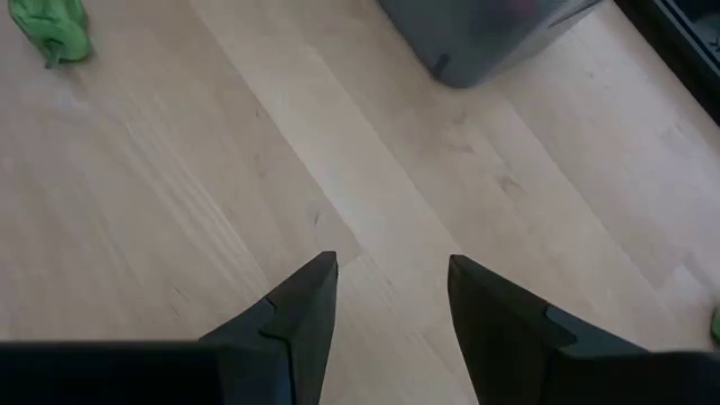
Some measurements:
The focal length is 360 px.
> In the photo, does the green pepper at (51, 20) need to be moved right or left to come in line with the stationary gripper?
right
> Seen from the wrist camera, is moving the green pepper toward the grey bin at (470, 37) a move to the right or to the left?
right
